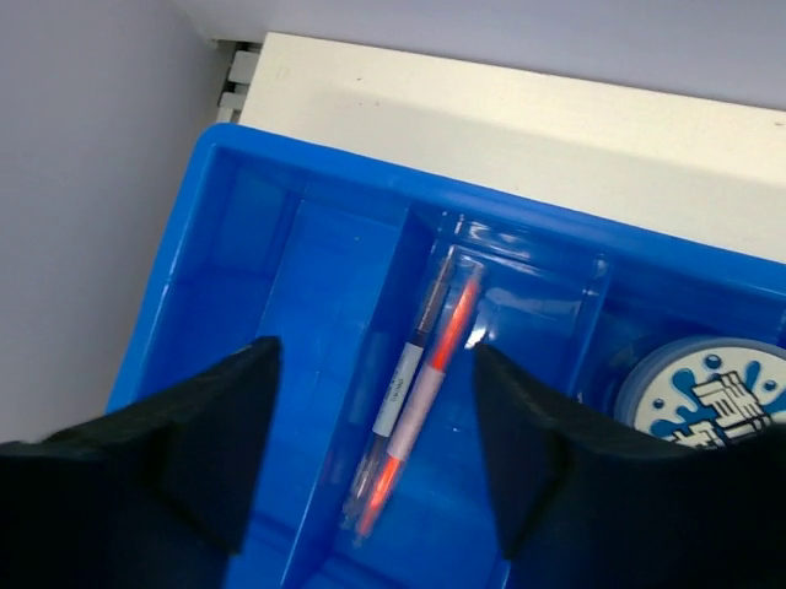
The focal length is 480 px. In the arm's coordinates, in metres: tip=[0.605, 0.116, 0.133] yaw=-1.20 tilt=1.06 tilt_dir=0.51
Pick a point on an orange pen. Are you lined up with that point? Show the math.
Orange pen: pixel (432, 373)
Going straight down, the gripper lands at: (428, 361)
Error right in the picture ≈ 0.002 m
Error up in the picture ≈ -0.006 m
Picture right, in the arm's axes = (cos(yaw), sin(yaw)) = (cos(-1.20), sin(-1.20)) = (0.362, -0.932)
Picture up, in the arm's axes = (-sin(yaw), cos(yaw)) = (0.932, 0.362)
Move = error right × picture right + error up × picture up = 0.002 × (0.362, -0.932) + (-0.006) × (0.932, 0.362) = (-0.005, -0.004) m
New position = tip + move = (0.605, 0.116) + (-0.005, -0.004) = (0.600, 0.112) m
Length of the move = √((-0.005)² + (-0.004)²) = 0.006 m
Lined up (within 0.02 m)? 0.006 < 0.02, so yes
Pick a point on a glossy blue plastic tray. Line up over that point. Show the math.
Glossy blue plastic tray: pixel (307, 244)
Going straight down, the gripper lands at: (428, 361)
Error right in the picture ≈ -0.067 m
Error up in the picture ≈ 0.064 m
Picture right, in the arm's axes = (cos(yaw), sin(yaw)) = (cos(-1.20), sin(-1.20)) = (0.362, -0.932)
Picture up, in the arm's axes = (-sin(yaw), cos(yaw)) = (0.932, 0.362)
Move = error right × picture right + error up × picture up = -0.067 × (0.362, -0.932) + 0.064 × (0.932, 0.362) = (0.035, 0.086) m
New position = tip + move = (0.605, 0.116) + (0.035, 0.086) = (0.640, 0.202) m
Length of the move = √(0.035² + 0.086²) = 0.093 m
Lined up to begin with (within 0.02 m)? 0.093 ≥ 0.02, so no
